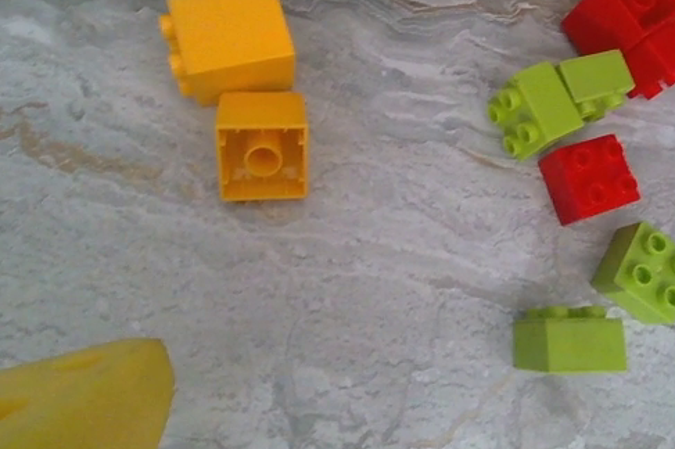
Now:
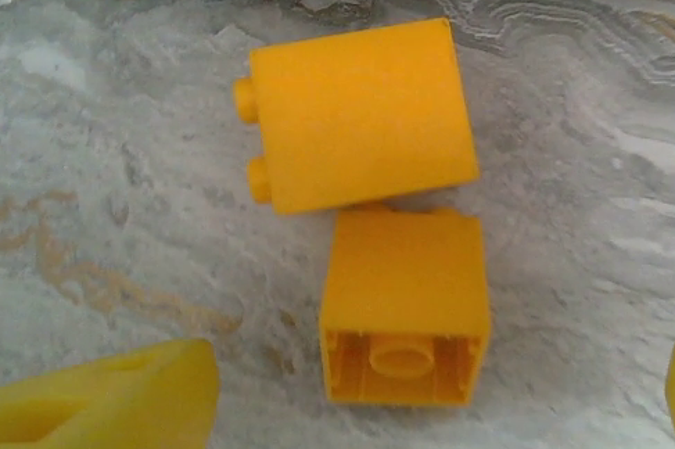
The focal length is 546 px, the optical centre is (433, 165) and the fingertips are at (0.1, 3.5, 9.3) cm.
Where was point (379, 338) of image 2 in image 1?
[249, 143]
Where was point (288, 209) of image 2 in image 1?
[194, 75]
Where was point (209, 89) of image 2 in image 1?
[135, 42]
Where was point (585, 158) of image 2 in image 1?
[365, 71]
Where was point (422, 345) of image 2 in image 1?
[274, 146]
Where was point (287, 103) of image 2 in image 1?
[191, 22]
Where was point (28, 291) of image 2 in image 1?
[15, 162]
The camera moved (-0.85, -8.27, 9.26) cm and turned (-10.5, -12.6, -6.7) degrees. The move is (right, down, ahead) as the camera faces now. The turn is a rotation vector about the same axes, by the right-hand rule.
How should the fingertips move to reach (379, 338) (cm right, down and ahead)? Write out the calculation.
Match in image 1: (249, 143)
Lens distortion: small
With the camera's turn undone = (249, 143) rotated by (10.5, 12.6, 6.7) degrees = (382, 30)
Parallax in y = 30 - 338 = -308 px
Pixels from centre = 30 - 165 = -135 px
Depth = (focal length * move down - pixels from centre * move ahead) / parallax = (546 * (-8.27) - (-135) * 9.26) / (-308) = (-4515.42 - (-1250.1)) / (-308) = -3265.32 / (-308) = 10.6 cm
Right of the camera = (x - centre x) * depth / focal length = (379 - 433) * 10.6 / 546 = -1.0 cm
Down from the camera = (y - centre y) * depth / focal length = (338 - 165) * 10.6 / 546 = 3.4 cm
Offset = (right, down, depth) - fingertips = (-1.0, 3.4, 10.6) - (0.1, 3.5, 9.3) = (-1.1, -0.1, 1.3) cm
Between the fingers? maybe
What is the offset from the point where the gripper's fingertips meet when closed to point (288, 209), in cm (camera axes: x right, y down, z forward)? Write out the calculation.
Match in image 1: (194, 75)
Lens distortion: small
With the camera's turn undone = (194, 75) rotated by (10.5, 12.6, 6.7) degrees = (336, -43)
Parallax in y = -43 - 209 = -252 px
Pixels from centre = -43 - 165 = -208 px
Depth = (focal length * move down - pixels from centre * move ahead) / parallax = (546 * (-8.27) - (-208) * 9.26) / (-252) = (-4515.42 - (-1926.08)) / (-252) = -2589.34 / (-252) = 10.3 cm
Right of the camera = (x - centre x) * depth / focal length = (288 - 433) * 10.3 / 546 = -2.7 cm
Down from the camera = (y - centre y) * depth / focal length = (209 - 165) * 10.3 / 546 = 0.8 cm
Offset = (right, down, depth) - fingertips = (-2.7, 0.8, 10.3) - (0.1, 3.5, 9.3) = (-2.8, -2.7, 1.0) cm
Between the fingers? no
